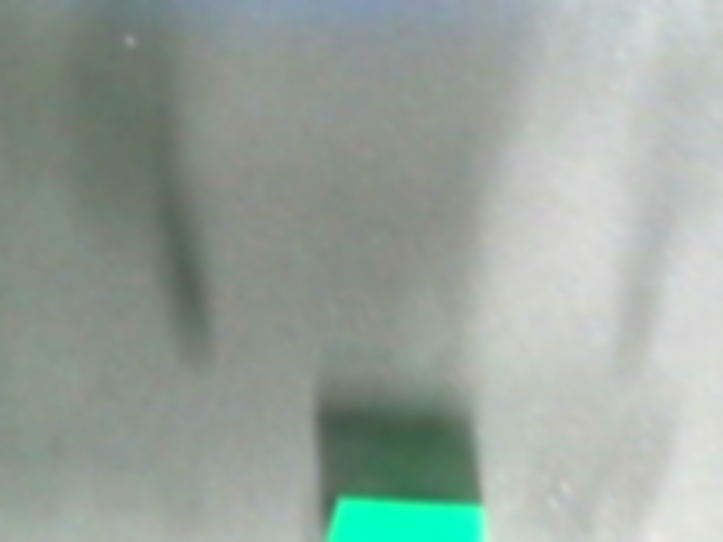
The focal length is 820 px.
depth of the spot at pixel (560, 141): 6 inches.
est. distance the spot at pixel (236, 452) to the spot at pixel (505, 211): 3 inches.
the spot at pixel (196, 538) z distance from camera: 8 inches.
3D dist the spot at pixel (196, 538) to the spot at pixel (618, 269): 5 inches.
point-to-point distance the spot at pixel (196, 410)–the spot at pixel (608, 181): 4 inches.
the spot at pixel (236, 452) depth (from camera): 7 inches.
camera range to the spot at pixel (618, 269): 6 inches.
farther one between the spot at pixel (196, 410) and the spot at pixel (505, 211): The spot at pixel (196, 410).
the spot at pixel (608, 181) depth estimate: 6 inches.
